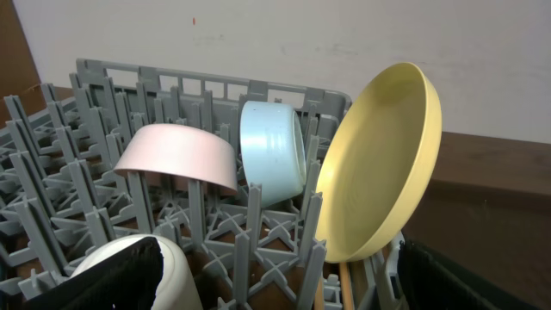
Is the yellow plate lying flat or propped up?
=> The yellow plate is propped up on its edge.
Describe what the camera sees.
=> A grey plastic dish rack stands on a brown surface in front of a pale wall. It holds a yellow plate, a pale pink dish, a light blue dish and a white dish. Two dark gripper fingers show at the lower edges of the view.
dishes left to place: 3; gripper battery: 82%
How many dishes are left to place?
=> There are 3 dishes left to place.
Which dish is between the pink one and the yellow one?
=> The light blue dish is between them.
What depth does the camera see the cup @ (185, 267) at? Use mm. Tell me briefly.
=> About 160 millimetres.
